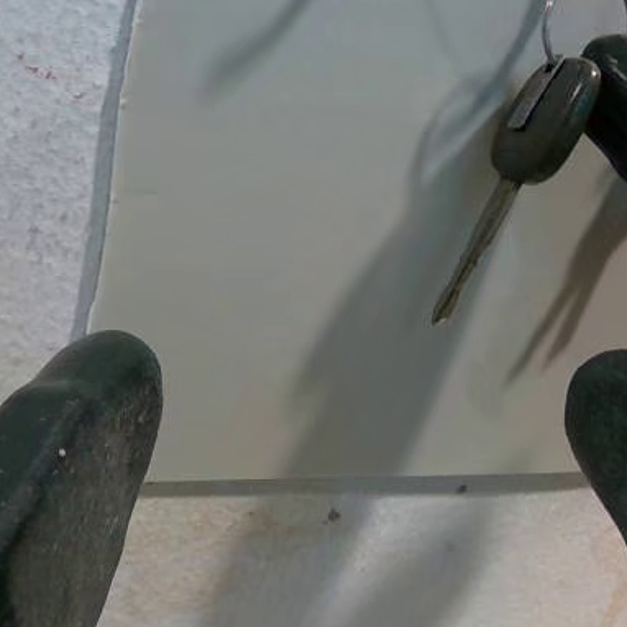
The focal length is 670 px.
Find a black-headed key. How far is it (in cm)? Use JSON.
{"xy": [539, 133], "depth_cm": 17.8}
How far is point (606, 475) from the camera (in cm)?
9.3
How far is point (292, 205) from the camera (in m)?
0.181
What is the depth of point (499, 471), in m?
0.257
